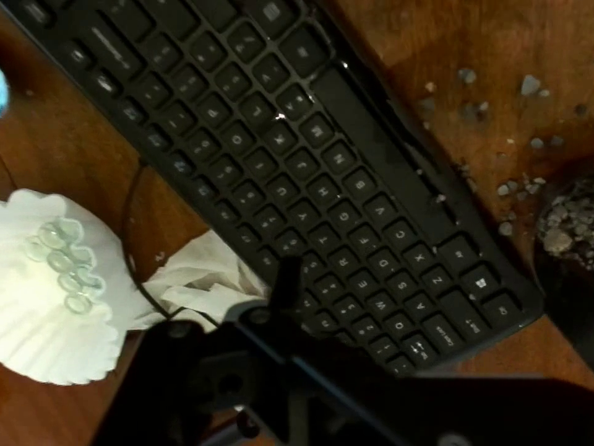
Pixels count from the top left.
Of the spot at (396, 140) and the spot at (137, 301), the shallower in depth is the spot at (396, 140).
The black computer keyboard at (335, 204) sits 26 centimetres from the camera.
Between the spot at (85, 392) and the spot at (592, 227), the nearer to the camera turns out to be the spot at (592, 227).
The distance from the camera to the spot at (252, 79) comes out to 24 centimetres.
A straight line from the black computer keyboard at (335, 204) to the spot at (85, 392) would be 32 centimetres long.
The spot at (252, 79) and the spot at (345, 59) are 5 centimetres apart.
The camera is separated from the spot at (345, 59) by 23 centimetres.
